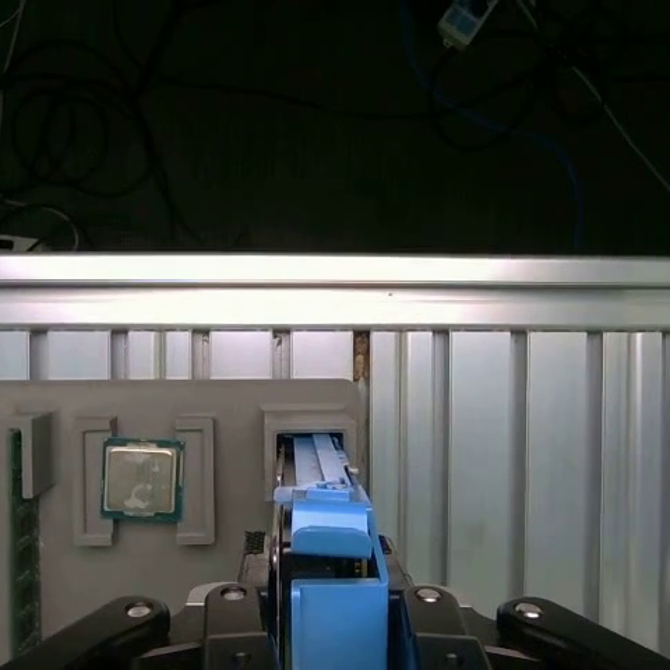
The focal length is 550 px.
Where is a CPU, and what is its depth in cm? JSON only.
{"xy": [141, 479], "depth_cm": 25.2}
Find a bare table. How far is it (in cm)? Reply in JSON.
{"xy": [539, 489], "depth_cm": 28.0}
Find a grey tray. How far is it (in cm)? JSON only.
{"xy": [122, 398], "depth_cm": 26.2}
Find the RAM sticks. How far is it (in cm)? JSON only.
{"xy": [20, 560], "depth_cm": 24.3}
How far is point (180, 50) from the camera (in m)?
1.092
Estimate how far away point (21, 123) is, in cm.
109.2
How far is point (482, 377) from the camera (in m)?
0.278
